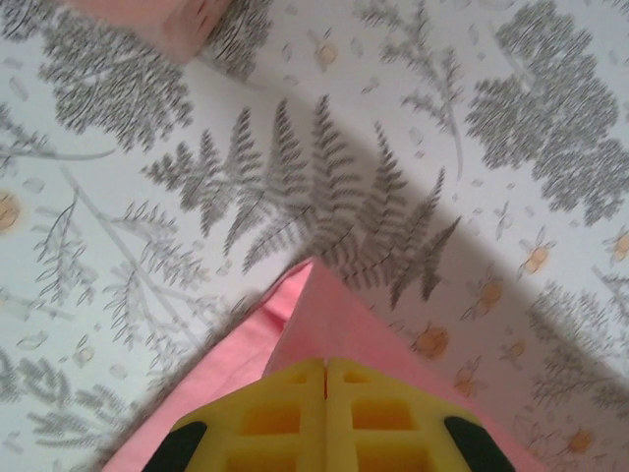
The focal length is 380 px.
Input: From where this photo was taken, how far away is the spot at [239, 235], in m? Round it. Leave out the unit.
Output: 0.18
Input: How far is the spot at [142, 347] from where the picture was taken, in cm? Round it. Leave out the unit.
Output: 18
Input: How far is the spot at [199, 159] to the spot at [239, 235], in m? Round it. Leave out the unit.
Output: 0.04
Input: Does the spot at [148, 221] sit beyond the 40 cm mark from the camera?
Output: No.
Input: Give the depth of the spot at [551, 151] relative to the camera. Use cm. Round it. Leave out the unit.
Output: 21
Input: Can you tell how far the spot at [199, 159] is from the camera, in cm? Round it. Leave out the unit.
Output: 17
